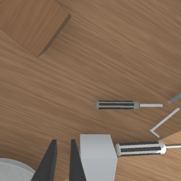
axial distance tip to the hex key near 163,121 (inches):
4
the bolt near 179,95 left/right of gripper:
right
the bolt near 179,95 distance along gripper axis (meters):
0.11
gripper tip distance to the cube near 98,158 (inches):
4
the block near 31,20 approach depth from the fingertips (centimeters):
6
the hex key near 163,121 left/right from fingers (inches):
6 right
